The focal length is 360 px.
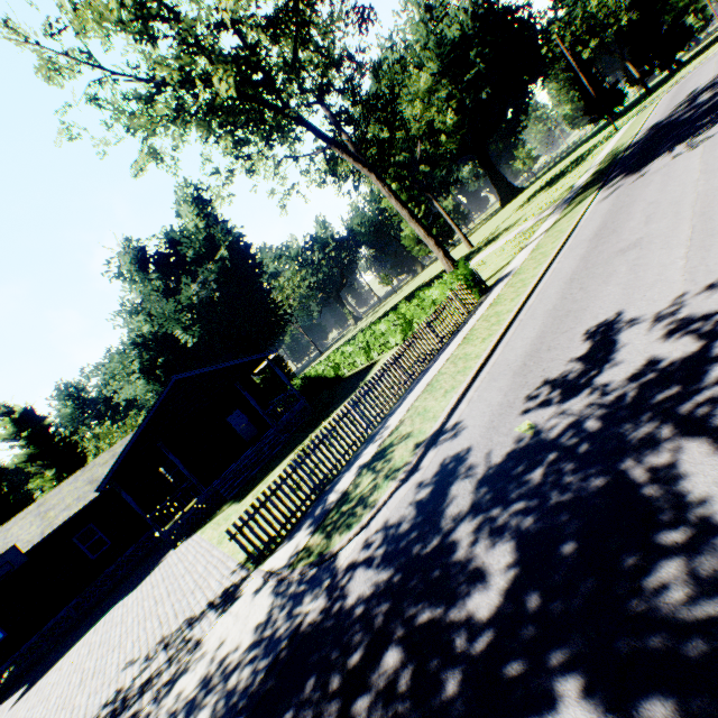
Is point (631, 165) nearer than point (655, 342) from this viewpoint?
No

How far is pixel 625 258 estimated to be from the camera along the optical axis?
9.24 m

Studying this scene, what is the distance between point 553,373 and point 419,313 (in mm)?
12180

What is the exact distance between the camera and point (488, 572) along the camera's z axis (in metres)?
4.26

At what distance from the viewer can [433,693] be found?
355 centimetres

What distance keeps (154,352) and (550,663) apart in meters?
37.6

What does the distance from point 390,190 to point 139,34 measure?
12.0 m

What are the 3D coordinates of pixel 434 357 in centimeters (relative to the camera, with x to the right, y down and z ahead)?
(286, -6, 1358)

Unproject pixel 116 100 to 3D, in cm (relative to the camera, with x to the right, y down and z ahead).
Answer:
(-1055, -1123, 1559)

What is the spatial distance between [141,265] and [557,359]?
126 ft

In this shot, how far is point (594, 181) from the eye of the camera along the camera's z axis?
2217 centimetres

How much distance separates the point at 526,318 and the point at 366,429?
19.4 feet

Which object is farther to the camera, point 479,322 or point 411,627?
point 479,322

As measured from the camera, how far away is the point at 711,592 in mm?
2768

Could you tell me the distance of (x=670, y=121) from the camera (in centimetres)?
2177

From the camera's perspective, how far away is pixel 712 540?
3.04 metres

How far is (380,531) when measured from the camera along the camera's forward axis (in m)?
6.53

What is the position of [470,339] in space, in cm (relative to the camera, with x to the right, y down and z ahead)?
(382, -67, 1230)

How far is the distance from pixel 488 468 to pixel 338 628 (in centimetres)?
331

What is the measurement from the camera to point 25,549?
1738cm

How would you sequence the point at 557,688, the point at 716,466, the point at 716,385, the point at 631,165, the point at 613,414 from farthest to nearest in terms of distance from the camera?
the point at 631,165 > the point at 613,414 > the point at 716,385 > the point at 716,466 > the point at 557,688

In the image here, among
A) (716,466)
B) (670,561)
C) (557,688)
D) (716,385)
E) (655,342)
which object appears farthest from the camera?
(655,342)

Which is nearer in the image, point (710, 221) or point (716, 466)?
point (716, 466)
